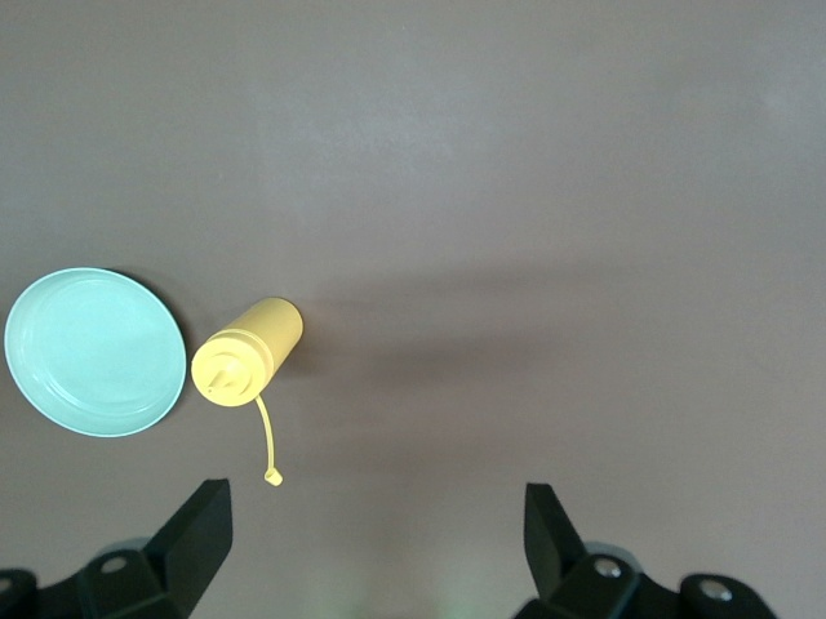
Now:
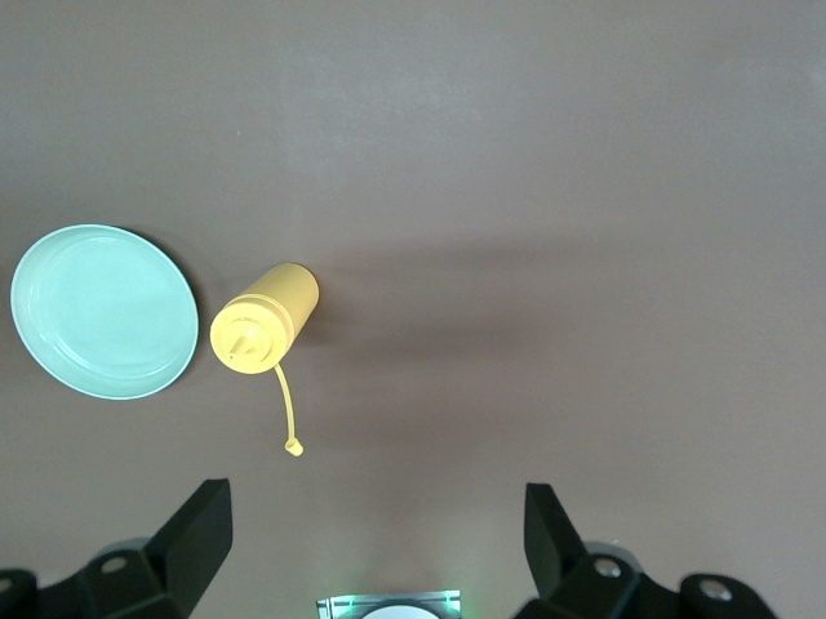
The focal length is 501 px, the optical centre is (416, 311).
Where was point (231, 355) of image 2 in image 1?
[210, 388]
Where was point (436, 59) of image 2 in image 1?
[406, 99]
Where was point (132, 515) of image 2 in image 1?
hidden
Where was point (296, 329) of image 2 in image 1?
[277, 361]
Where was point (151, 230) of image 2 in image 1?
[139, 270]
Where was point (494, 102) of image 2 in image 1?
[464, 137]
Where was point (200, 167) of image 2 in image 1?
[185, 209]
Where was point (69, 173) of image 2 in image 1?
[60, 219]
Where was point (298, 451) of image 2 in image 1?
[277, 481]
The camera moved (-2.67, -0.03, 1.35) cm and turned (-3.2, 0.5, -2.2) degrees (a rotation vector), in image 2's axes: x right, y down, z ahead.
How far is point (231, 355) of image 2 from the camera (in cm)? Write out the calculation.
In image 1: (210, 388)
Lens distortion: small
Corrected for the turn = (210, 388) rotated by (3.2, -0.5, 2.2) degrees = (204, 352)
Shift in x = 204 − 231 = -27 px
Pixels from centre = 204 − 416 = -212 px
Depth = (focal length × move right − pixels from centre × move ahead) ÷ shift = (501 × (-2.67) − (-212) × 1.35) ÷ (-27) = (-1337.67 − (-286.2)) ÷ (-27) = -1051.47 ÷ (-27) = 38.9 cm
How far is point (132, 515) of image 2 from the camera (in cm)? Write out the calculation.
In image 1: hidden, so can't triangulate
Depth ≈ 64.0 cm
